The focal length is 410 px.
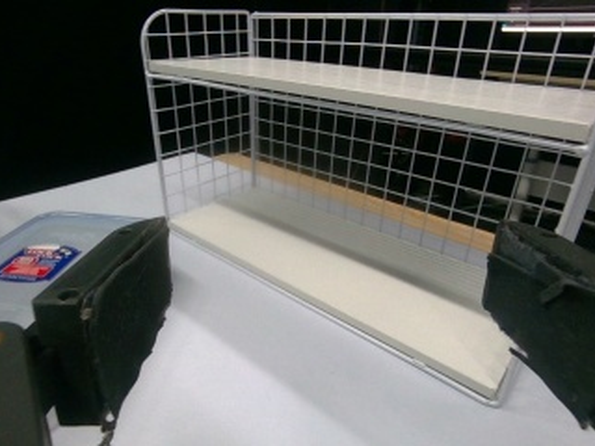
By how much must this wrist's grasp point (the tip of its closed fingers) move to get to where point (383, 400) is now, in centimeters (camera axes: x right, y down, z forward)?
(5.5, 12.0, 17.6)

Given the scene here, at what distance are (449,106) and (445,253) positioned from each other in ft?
0.842

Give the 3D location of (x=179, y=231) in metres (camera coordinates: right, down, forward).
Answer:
(-0.144, 0.010, 0.489)

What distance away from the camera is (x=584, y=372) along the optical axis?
0.215ft

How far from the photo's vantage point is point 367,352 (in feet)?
1.088

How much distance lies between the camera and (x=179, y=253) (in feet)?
1.494

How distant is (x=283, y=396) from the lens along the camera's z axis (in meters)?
0.288

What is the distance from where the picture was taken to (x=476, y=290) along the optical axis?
1.270 feet

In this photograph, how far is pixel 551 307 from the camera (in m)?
0.072

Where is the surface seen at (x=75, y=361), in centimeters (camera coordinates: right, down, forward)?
(-3.6, 2.2, 6.4)

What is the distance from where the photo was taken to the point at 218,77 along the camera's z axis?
0.361 metres

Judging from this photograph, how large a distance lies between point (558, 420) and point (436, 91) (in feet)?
0.794

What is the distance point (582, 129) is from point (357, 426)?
0.219 m

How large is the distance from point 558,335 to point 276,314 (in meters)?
0.311

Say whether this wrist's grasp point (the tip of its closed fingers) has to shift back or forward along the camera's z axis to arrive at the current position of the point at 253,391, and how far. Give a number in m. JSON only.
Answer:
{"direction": "forward", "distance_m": 0.179}

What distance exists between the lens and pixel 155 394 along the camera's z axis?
11.20 inches

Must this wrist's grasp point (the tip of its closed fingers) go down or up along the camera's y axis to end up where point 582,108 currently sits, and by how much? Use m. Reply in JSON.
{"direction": "up", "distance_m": 0.075}

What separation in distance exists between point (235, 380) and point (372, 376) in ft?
0.341

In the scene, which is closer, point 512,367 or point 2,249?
point 512,367

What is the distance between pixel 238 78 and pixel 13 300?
28.5 centimetres

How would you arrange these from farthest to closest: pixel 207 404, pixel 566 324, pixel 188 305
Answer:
pixel 188 305 → pixel 207 404 → pixel 566 324

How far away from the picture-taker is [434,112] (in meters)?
0.241

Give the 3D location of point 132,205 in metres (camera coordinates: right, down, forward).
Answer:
(-0.234, -0.025, 0.569)

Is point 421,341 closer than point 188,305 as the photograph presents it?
Yes

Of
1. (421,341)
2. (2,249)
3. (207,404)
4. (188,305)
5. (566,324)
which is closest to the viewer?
(566,324)

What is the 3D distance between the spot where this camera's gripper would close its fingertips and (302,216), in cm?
40.8

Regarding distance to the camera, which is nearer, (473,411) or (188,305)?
(473,411)
